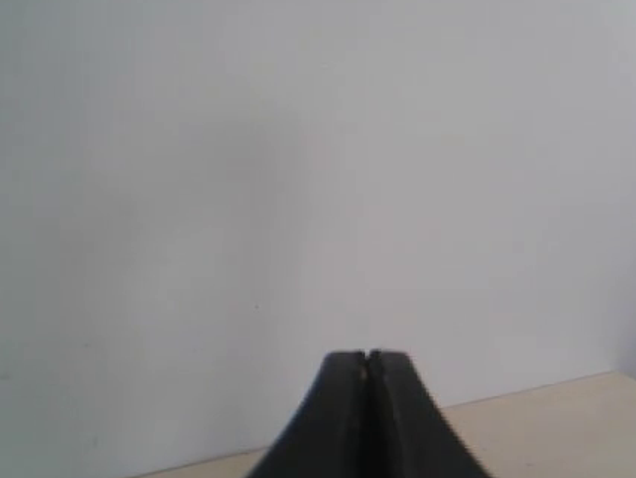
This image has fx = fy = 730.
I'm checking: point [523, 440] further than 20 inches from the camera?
Yes.

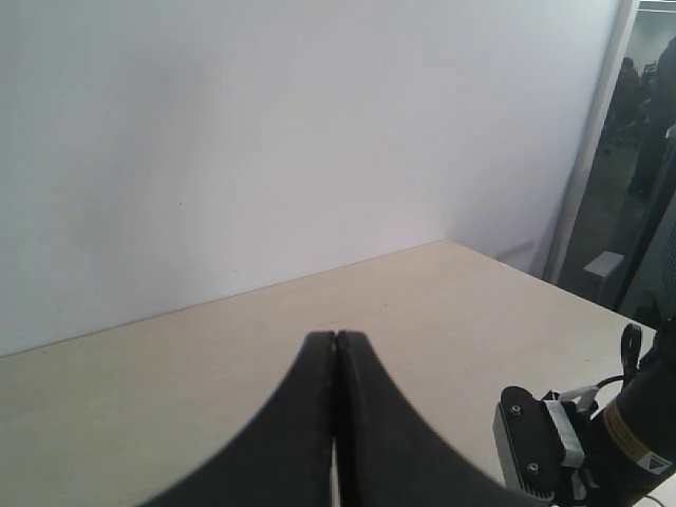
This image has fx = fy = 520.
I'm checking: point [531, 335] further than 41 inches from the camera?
No.

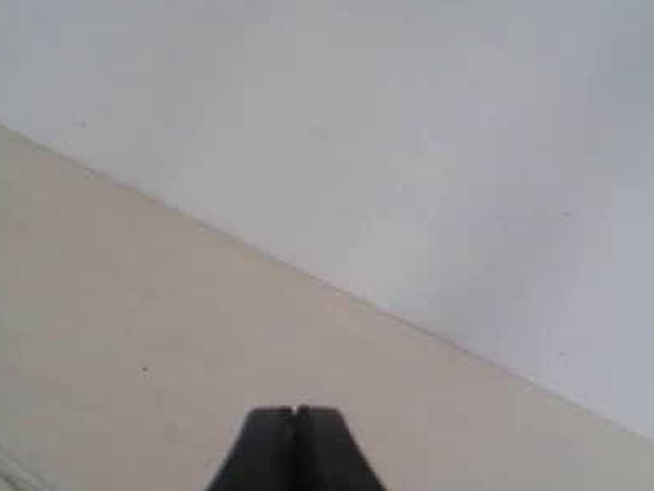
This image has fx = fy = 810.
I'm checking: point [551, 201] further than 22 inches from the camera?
Yes.

